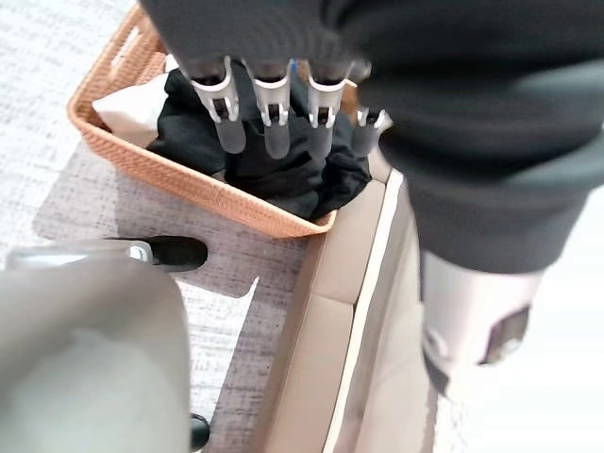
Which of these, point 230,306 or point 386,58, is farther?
point 230,306

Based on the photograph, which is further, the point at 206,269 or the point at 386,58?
the point at 206,269

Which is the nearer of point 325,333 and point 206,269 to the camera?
point 325,333

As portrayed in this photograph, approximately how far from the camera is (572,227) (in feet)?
0.290

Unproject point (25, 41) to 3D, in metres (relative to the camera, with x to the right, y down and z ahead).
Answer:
(-0.567, -0.402, 0.572)

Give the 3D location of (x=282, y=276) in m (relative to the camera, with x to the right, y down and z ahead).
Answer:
(-0.064, 0.081, 0.691)

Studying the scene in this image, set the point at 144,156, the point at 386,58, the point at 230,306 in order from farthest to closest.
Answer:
the point at 230,306, the point at 144,156, the point at 386,58

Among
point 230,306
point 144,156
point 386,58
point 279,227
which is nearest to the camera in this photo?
point 386,58

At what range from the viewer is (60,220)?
0.562 m

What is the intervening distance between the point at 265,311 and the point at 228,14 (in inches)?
25.29

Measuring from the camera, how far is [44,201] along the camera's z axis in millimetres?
557

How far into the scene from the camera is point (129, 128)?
45.4cm

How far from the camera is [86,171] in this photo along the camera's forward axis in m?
0.586

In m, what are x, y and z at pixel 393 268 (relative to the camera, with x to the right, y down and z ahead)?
(0.126, 0.039, 0.446)

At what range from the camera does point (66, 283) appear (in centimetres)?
20.6

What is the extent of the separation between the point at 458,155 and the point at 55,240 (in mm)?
710

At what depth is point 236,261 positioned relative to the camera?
0.661 m

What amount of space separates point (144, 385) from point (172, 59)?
551mm

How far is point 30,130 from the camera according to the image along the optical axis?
0.563 m

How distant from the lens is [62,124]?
582 mm

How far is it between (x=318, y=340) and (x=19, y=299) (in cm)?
34.5

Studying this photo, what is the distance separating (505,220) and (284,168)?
0.414m

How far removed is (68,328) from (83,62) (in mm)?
683
